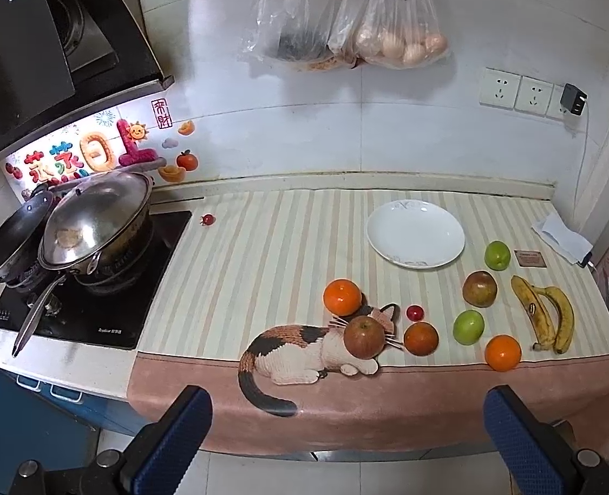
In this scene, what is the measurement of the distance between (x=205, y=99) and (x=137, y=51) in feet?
0.70

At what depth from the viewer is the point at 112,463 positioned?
0.07 m

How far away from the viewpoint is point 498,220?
2.306 ft

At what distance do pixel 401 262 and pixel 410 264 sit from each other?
0.066ft

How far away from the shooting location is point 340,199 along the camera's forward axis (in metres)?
0.81

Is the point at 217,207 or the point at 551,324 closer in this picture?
the point at 551,324

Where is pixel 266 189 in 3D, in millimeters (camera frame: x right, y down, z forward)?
(-101, -151, 856)

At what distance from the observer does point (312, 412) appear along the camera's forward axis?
1.489ft

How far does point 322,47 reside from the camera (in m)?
0.51

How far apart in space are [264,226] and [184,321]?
28.5 cm

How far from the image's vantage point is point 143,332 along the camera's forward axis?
0.59 metres

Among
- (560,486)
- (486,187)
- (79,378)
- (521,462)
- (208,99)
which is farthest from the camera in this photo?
(486,187)

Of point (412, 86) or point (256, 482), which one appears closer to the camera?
point (412, 86)

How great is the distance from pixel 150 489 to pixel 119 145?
0.93 m

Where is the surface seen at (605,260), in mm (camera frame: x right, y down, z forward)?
(815, 4, 632)

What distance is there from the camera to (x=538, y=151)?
66.8cm

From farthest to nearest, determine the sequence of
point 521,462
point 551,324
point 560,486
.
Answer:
point 551,324
point 521,462
point 560,486

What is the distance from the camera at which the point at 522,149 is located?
26.55 inches

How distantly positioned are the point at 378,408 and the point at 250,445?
0.903 feet

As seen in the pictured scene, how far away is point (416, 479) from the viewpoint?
93.0 centimetres

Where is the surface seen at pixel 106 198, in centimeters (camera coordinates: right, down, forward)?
(-43.9, -12.0, 63.8)

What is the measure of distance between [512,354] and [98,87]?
0.97 m
